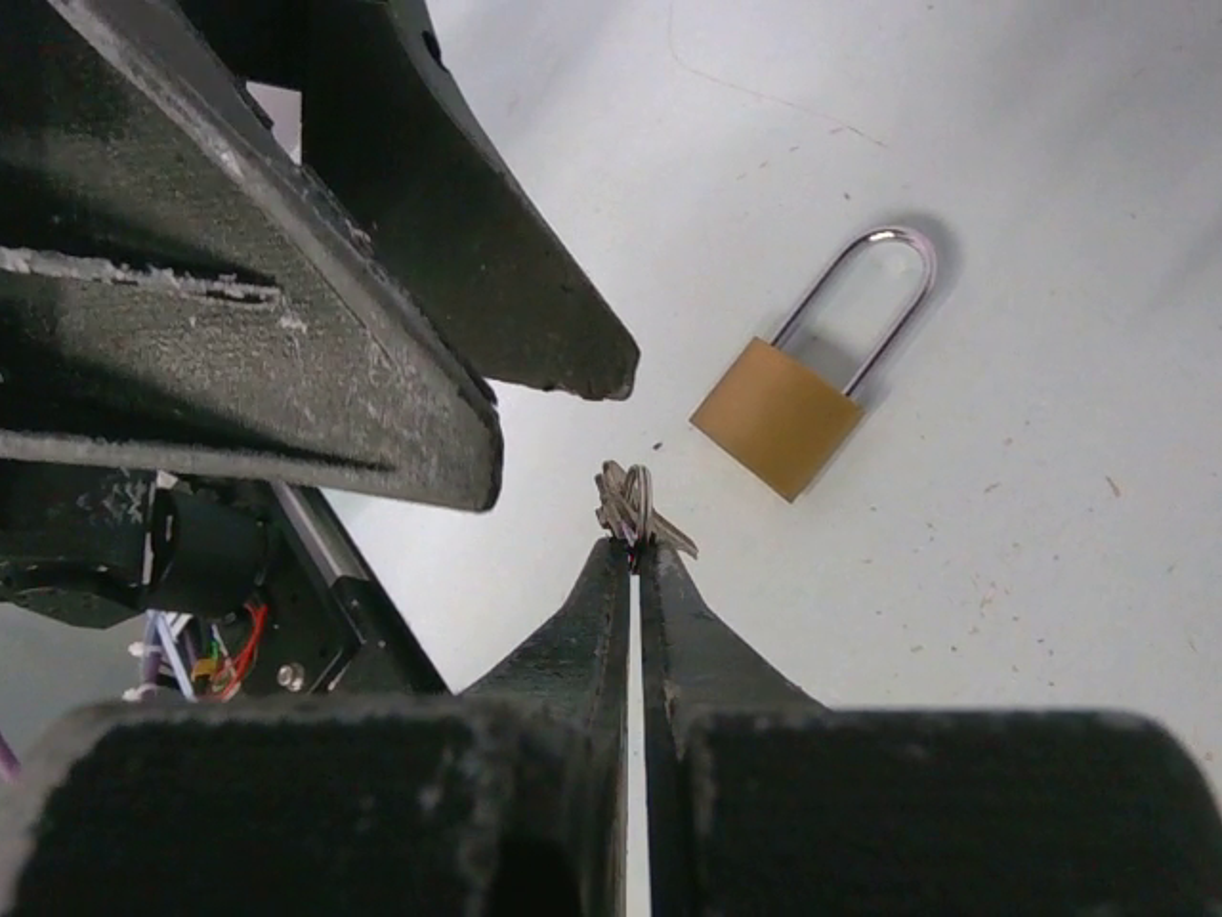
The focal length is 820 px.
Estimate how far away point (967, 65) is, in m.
0.34
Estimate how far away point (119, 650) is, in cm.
51.6
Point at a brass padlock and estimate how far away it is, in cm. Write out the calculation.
Location: (772, 415)
Endpoints: (741, 461), (923, 233)
Size in the image = sqrt((923 - 741)^2 + (461 - 233)^2) = 292 px
Physical size ≈ 11.7 cm
Depth = focal length * physical size / size in the image = 820 * 11.7 / 292 = 32.9 cm
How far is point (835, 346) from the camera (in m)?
0.33
